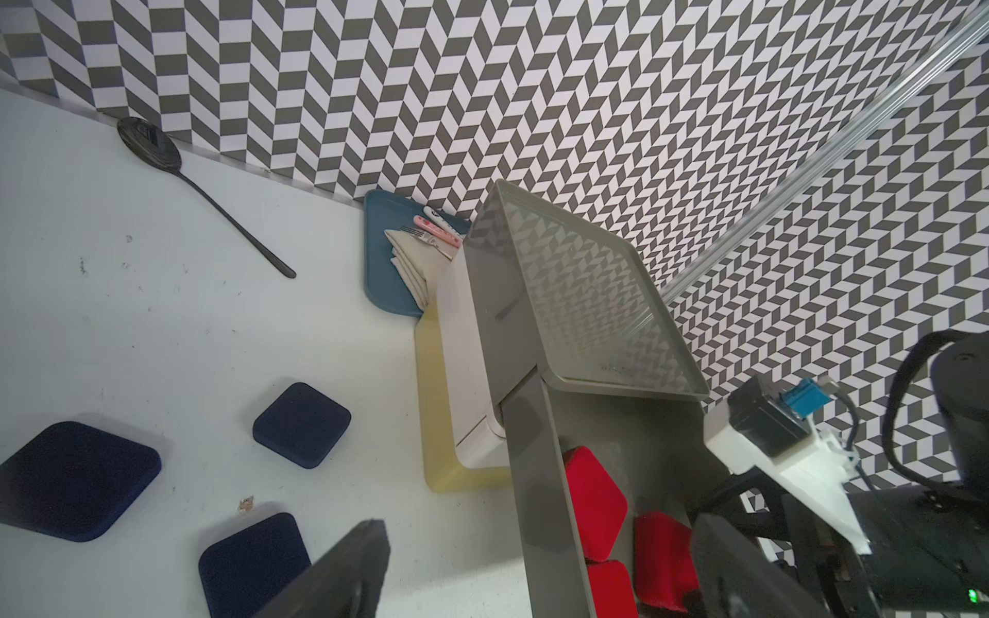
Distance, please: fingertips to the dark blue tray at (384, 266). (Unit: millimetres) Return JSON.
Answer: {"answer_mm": 422}
